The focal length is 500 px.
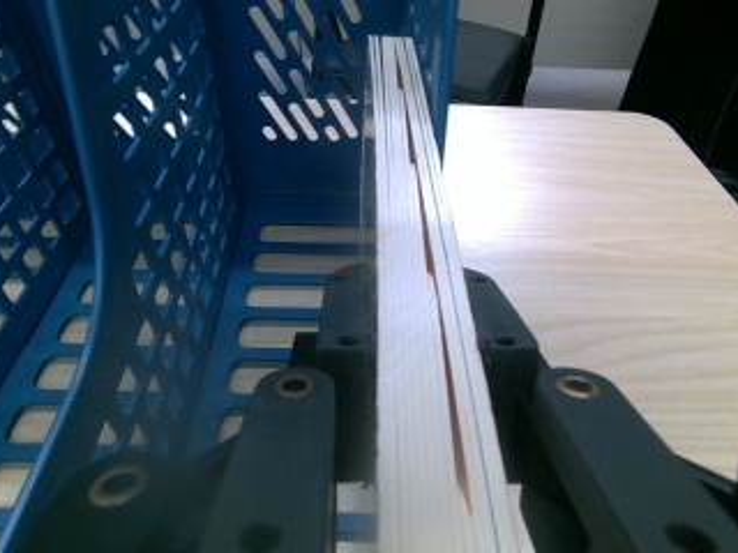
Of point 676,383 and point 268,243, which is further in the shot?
point 268,243

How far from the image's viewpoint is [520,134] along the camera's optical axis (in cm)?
37.7

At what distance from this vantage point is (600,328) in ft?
0.814

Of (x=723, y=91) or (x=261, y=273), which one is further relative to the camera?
(x=723, y=91)

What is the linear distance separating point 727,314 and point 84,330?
0.320 m

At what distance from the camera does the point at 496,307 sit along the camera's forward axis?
0.290 ft

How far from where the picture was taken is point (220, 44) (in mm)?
220

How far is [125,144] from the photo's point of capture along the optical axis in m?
0.139

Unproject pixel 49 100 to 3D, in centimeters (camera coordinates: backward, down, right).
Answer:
(-23.1, -8.3, -15.0)

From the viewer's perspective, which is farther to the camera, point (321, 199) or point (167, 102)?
point (321, 199)

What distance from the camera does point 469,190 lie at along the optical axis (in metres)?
0.324

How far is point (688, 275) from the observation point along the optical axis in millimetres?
278

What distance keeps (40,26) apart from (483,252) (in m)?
0.238

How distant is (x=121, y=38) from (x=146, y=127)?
2.6 cm

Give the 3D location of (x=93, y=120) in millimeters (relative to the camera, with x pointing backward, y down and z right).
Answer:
(-118, -37, -66)

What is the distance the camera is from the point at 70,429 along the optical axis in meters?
0.111

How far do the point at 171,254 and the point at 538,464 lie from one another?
14.4cm
